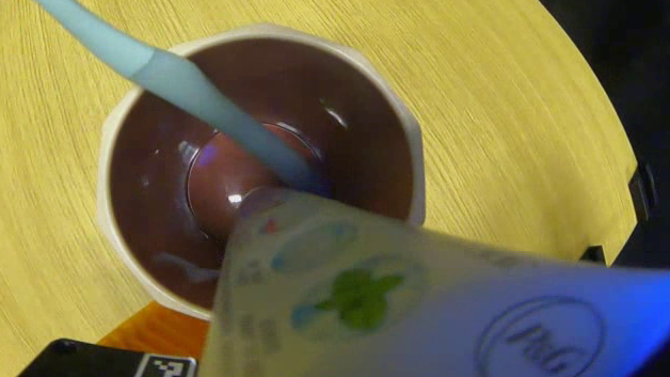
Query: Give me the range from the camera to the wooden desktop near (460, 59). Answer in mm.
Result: Somewhere near 474 mm.
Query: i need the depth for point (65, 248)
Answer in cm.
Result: Roughly 27.8 cm.
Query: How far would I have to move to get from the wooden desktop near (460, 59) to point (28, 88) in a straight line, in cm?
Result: I get 61.8 cm.
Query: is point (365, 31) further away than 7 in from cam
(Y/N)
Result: Y
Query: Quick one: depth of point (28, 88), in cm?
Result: I'd estimate 27.5 cm.
